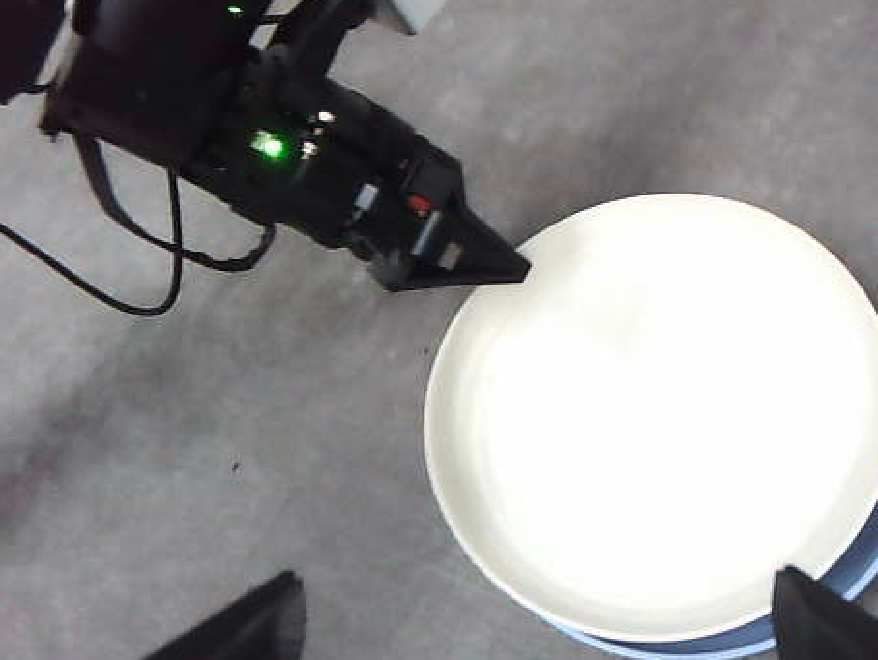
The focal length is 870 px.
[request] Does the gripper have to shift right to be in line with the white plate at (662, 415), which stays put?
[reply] yep
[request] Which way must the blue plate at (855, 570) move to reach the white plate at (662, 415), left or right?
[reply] left
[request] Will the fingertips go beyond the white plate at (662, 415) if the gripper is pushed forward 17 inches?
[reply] yep
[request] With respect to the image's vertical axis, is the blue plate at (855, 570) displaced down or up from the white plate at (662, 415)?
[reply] down
